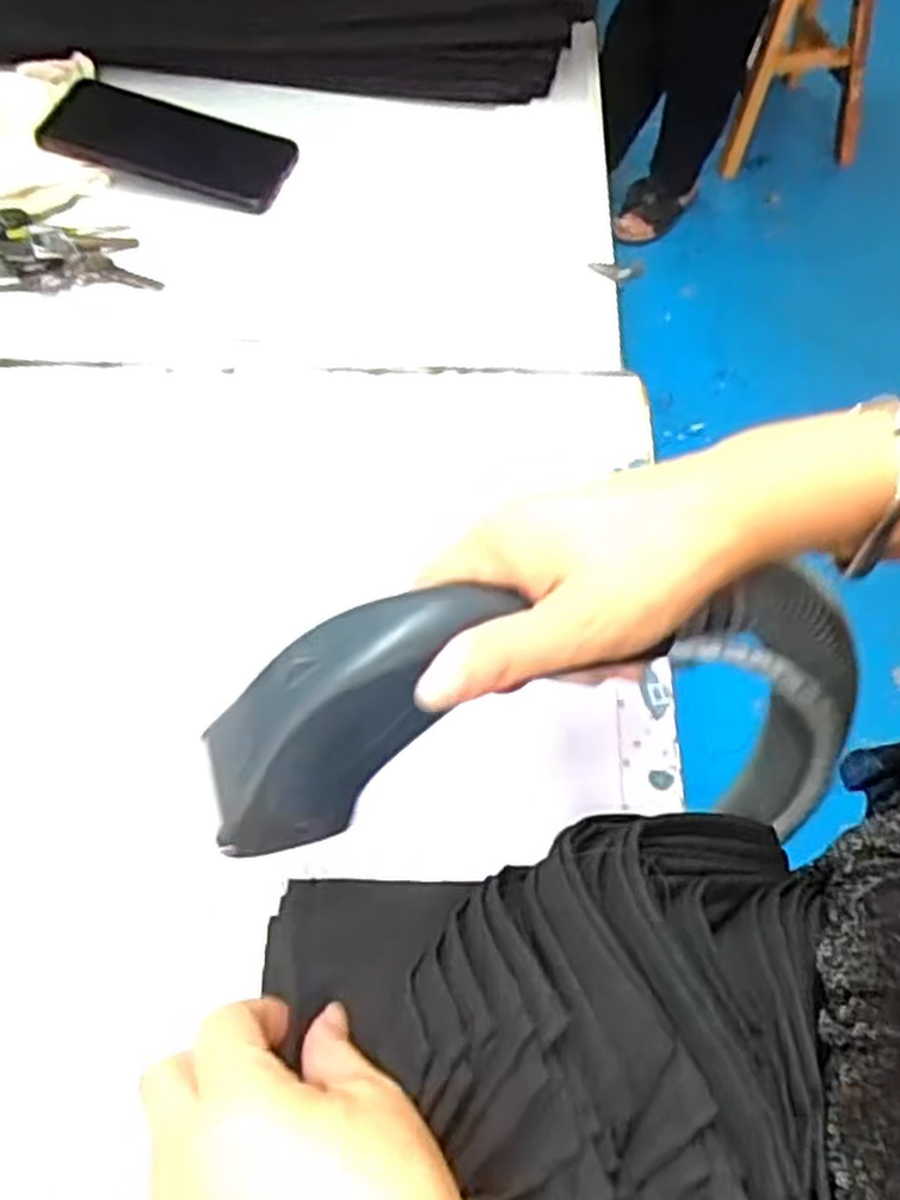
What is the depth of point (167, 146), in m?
0.64
